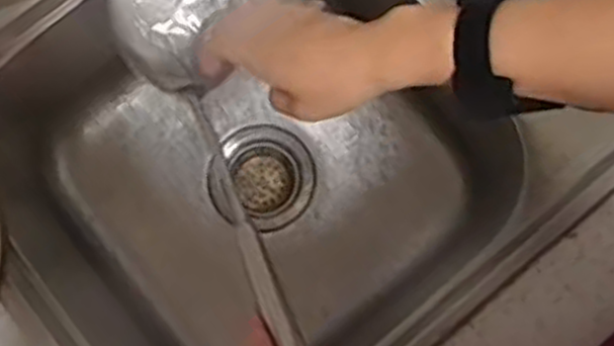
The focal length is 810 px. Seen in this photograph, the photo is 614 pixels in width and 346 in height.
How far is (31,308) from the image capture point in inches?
24.57

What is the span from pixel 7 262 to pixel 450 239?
16.36 inches

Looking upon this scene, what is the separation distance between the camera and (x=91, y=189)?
30.56 inches

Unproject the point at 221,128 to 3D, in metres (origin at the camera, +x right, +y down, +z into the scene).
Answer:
(-0.089, -0.046, 0.838)

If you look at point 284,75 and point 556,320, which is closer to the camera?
point 284,75

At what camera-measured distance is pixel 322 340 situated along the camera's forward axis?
79.4 centimetres

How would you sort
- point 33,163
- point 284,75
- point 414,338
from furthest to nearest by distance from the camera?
1. point 33,163
2. point 414,338
3. point 284,75

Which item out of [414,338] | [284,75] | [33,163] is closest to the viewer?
[284,75]

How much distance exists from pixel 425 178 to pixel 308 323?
0.18m

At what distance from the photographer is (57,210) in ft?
2.52

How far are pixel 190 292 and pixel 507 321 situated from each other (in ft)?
1.00

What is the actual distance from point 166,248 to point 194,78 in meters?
0.25

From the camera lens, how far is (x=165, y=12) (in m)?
0.57

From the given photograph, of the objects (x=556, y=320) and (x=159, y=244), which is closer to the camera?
(x=556, y=320)

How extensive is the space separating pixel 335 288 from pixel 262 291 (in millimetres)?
333

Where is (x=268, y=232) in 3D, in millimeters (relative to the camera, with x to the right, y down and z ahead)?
(-39, 60, 822)

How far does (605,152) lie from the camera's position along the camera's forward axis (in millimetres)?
621

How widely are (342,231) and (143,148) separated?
0.711ft

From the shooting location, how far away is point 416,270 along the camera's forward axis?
81.3cm

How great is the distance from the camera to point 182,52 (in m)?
0.57

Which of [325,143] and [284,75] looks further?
[325,143]

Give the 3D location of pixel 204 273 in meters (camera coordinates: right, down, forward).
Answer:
(-0.097, 0.096, 0.780)

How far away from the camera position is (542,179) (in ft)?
2.09
